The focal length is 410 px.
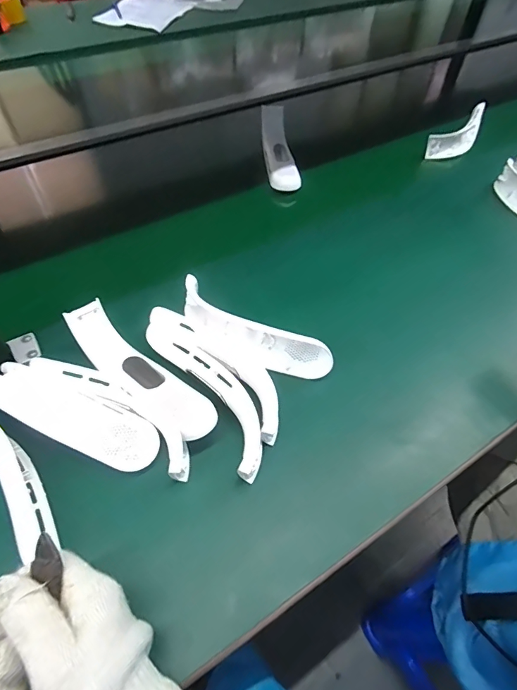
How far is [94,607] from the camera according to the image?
0.866ft

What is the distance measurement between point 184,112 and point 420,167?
48.0 centimetres

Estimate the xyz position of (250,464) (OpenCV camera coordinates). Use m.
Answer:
(-0.007, 0.107, 0.365)

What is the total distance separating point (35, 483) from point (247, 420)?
20.6 cm

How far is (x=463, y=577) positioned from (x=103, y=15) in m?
1.609

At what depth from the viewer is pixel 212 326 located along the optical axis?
45.9 cm

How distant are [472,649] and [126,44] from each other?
152.8 centimetres

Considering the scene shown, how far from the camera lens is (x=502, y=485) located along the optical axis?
61.5cm

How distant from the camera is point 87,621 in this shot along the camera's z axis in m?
0.257

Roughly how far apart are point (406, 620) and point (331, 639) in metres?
0.215

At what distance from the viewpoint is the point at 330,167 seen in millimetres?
744

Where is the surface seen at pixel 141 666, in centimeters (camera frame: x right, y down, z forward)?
(-7.6, 20.7, 26.4)

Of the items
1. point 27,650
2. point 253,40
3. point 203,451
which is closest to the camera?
point 27,650

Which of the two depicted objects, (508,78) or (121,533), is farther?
(508,78)

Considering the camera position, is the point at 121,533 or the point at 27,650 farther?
the point at 121,533

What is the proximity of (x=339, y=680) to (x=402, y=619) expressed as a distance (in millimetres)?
221

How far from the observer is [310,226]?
65.4 cm

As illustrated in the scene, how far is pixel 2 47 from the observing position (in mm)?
1113

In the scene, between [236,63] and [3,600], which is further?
[236,63]

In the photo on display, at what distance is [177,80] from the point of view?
6.512ft

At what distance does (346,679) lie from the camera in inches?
35.00

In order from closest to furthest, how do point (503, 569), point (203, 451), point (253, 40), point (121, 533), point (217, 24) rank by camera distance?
point (121, 533) < point (203, 451) < point (503, 569) < point (217, 24) < point (253, 40)

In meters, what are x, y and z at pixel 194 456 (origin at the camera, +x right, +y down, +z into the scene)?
(-0.063, 0.110, 0.402)
